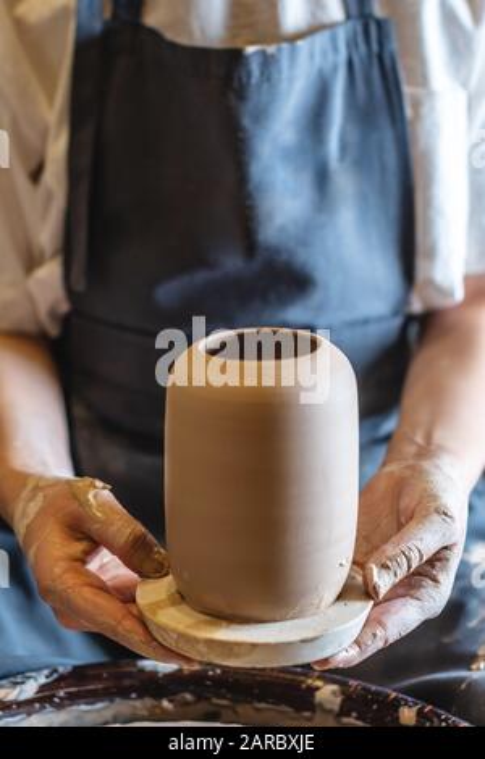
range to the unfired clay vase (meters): 1.2
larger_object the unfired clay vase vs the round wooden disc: unfired clay vase
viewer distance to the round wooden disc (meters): 1.2
